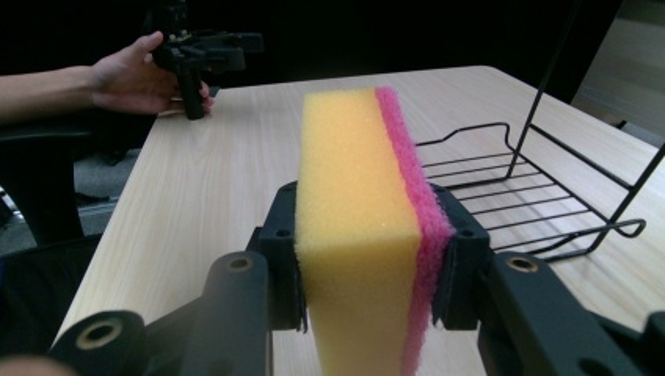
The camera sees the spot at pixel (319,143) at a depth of 3.1 inches.
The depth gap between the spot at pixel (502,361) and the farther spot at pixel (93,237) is 17.8 inches.
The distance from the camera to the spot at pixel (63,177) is 19.4 inches.
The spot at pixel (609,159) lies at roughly 14.9 inches from the camera.
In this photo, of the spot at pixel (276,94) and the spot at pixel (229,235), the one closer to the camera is the spot at pixel (229,235).
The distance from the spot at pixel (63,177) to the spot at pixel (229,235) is 14.4 inches.
